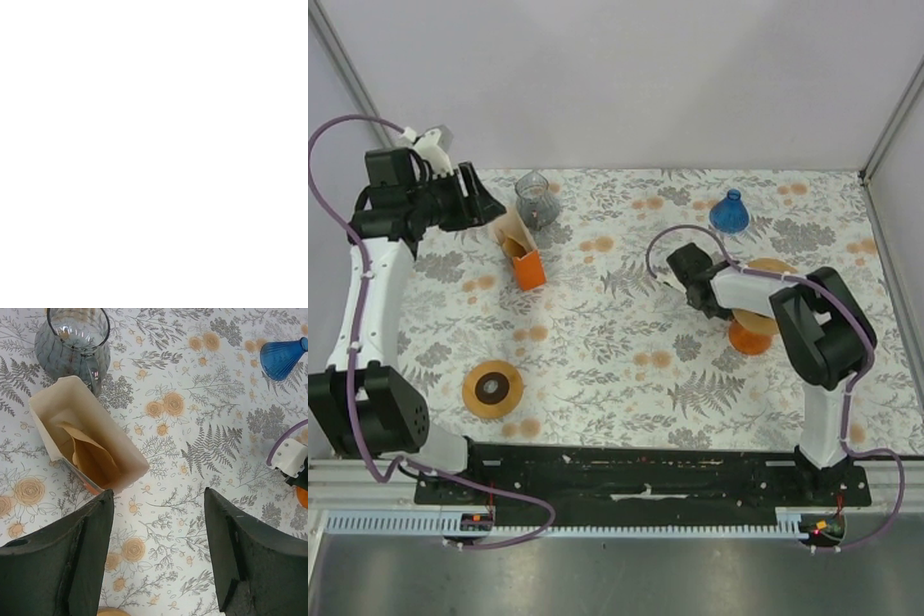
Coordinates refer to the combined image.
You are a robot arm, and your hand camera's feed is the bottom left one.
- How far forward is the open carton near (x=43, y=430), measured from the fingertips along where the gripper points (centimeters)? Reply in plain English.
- Ignoring sideways offset, the open carton near (x=43, y=430) is ahead of the fingertips along the gripper's axis by 11.5cm.
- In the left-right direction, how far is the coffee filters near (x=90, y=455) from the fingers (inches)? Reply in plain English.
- Measured sideways from the fingers, the position of the coffee filters near (x=90, y=455) is 3.9in to the left.
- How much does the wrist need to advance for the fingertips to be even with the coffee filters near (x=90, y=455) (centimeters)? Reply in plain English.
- To be level with the coffee filters near (x=90, y=455), the gripper must still advance 16.2cm.
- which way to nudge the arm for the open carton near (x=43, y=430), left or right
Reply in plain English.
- To reach the open carton near (x=43, y=430), the hand has to go left.
